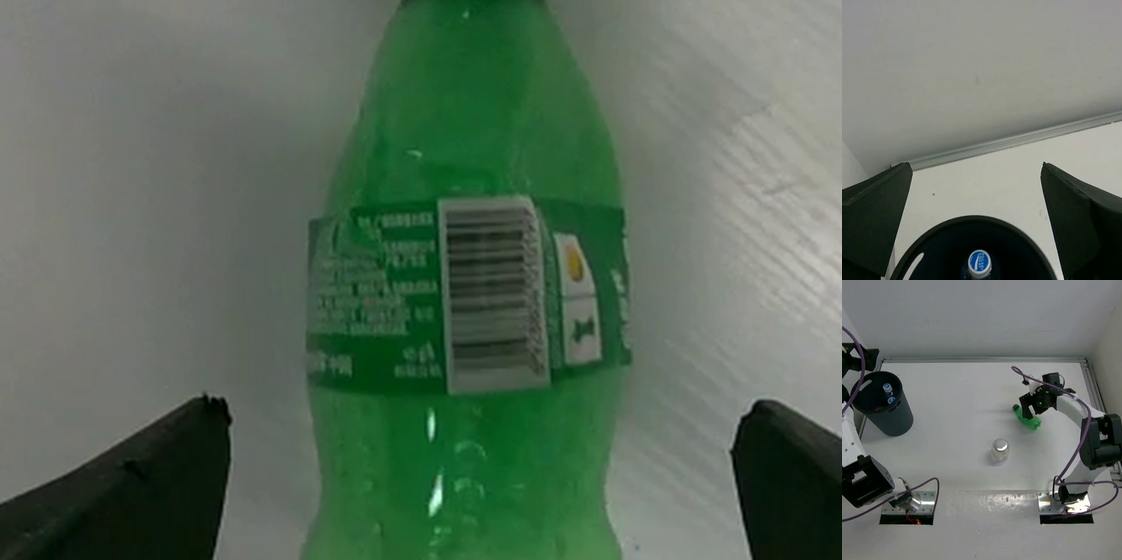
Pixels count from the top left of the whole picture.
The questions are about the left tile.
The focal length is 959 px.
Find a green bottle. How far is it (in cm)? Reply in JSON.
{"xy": [469, 319], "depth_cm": 15.0}
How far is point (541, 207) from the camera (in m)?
0.16
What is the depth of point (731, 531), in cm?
22.1
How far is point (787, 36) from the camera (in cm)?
19.3
